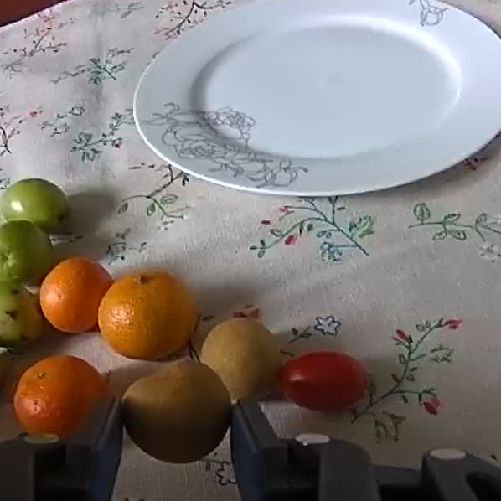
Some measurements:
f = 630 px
To make space for a caption beside the red tomato at (313, 380), away from the brown fruit at (178, 410), should the image be padded on the right or left edge?
A) left B) right
B
If someone viewed this photo upside down, would the tangerine at (76, 286) look lower than the red tomato at (313, 380) to them?
A) no B) yes
B
Asked to hand over the right-hand one of the two as seen in the picture, which would you give, the tangerine at (76, 286) or the red tomato at (313, 380)?
A) the red tomato B) the tangerine
A
If someone pokes the left side of the brown fruit at (178, 410) from the camera's perspective, does it slide closer or farther with respect to the tangerine at (76, 286)?
A) farther B) closer
A
Pulled directly away from the camera, would the tangerine at (76, 286) lead the way ahead of the brown fruit at (178, 410)?
A) yes B) no
A
